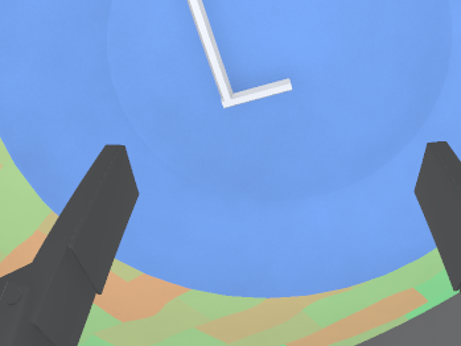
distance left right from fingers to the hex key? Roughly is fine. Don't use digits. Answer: two centimetres to the left
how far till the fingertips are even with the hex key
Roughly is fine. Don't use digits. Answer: three centimetres
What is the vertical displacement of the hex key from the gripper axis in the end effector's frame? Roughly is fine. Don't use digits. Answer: three centimetres up
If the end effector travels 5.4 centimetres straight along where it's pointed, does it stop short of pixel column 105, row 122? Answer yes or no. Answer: no
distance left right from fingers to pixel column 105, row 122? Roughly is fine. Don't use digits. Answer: seven centimetres to the left
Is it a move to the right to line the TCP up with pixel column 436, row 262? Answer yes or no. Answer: yes
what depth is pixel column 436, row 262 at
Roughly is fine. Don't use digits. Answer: twenty centimetres
